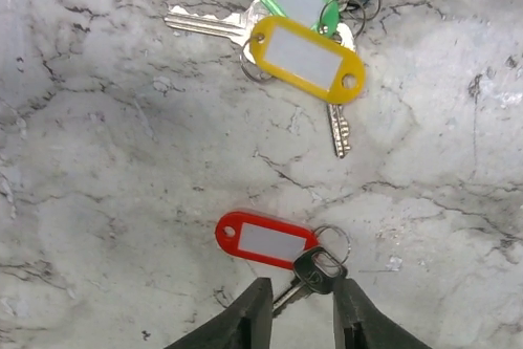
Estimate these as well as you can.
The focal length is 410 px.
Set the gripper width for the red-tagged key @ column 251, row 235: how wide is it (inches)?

0.9 inches

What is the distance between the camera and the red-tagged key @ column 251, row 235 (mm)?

190 millimetres

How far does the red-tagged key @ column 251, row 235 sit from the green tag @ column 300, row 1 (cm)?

9.9 centimetres

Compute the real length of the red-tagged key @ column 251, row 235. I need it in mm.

43 millimetres

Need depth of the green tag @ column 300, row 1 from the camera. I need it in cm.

15.9 centimetres

